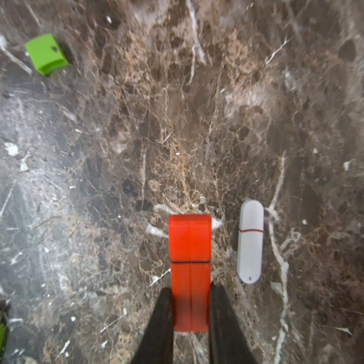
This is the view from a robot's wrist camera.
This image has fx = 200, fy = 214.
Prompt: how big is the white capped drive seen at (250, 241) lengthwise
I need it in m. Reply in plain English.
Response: The longest measurement of the white capped drive seen at (250, 241) is around 0.06 metres.

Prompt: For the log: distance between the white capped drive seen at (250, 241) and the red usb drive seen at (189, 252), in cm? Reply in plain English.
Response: The vector from the white capped drive seen at (250, 241) to the red usb drive seen at (189, 252) has a length of 9 centimetres.

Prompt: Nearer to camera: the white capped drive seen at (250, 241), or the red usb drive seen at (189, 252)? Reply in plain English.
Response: Looking at the white capped drive seen at (250, 241) and the red usb drive seen at (189, 252), what sits nearer the lens is the red usb drive.

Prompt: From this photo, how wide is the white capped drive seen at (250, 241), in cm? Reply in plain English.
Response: A grasp on the white capped drive seen at (250, 241) requires a jaw opening of about 2 centimetres.

